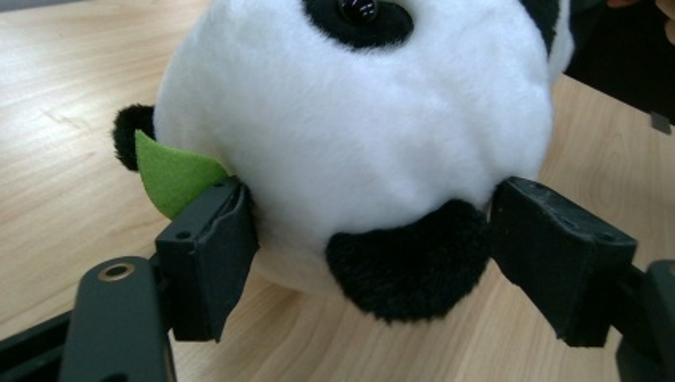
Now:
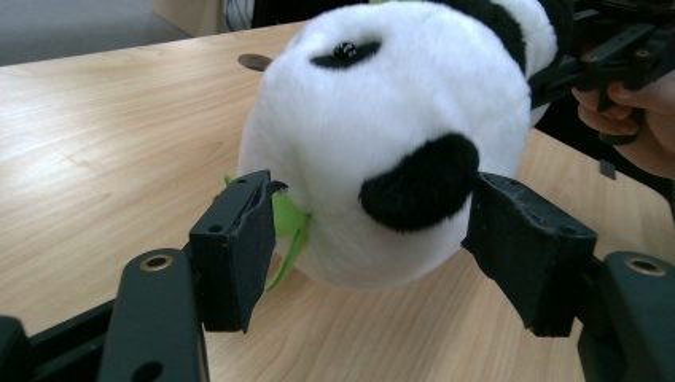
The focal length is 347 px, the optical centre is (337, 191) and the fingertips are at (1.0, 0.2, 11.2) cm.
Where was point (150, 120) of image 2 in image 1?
[141, 72]
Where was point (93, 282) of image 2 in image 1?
[72, 252]
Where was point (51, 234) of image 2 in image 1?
[26, 198]
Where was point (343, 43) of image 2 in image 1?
out of view
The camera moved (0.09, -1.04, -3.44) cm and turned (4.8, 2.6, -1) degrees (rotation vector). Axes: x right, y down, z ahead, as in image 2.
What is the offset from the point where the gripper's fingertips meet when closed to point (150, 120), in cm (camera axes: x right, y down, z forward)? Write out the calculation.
Match in image 1: (141, 72)
Lens distortion: small
With the camera's turn undone = (141, 72) rotated by (-4.8, -2.6, 1) degrees = (127, 97)
Shift in x = 127 - 150 = -23 px
Pixels from centre = 127 - 337 = -210 px
Depth = (focal length * move right - pixels from centre * move ahead) / shift = (347 * 0.09 - (-210) * (-3.44)) / (-23) = (31.23 - 722.4) / (-23) = -691.17 / (-23) = 30.1 cm
Right of the camera = (x - centre x) * depth / focal length = (150 - 337) * 30.1 / 347 = -16.2 cm
Down from the camera = (y - centre y) * depth / focal length = (120 - 191) * 30.1 / 347 = -6.2 cm
From the fingertips = (right, down, depth) - fingertips = (-16.2, -6.2, 30.1) - (1.0, 0.2, 11.2) = (-17.2, -6.4, 18.9) cm
Between the fingers? no
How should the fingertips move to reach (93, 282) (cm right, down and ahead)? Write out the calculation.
Match in image 1: (72, 252)
Lens distortion: small
With the camera's turn undone = (72, 252) rotated by (-4.8, -2.6, 1) degrees = (40, 280)
Shift in x = 40 - 93 = -53 px
Pixels from centre = 40 - 337 = -297 px
Depth = (focal length * move right - pixels from centre * move ahead) / shift = (347 * 0.09 - (-297) * (-3.44)) / (-53) = (31.23 - 1021.68) / (-53) = -990.45 / (-53) = 18.7 cm
Right of the camera ~ -13.3 cm
Down from the camera ~ 5.0 cm
From the fingertips = (right, down, depth) - fingertips = (-13.3, 5.0, 18.7) - (1.0, 0.2, 11.2) = (-14.3, 4.8, 7.5) cm
Between the fingers? no
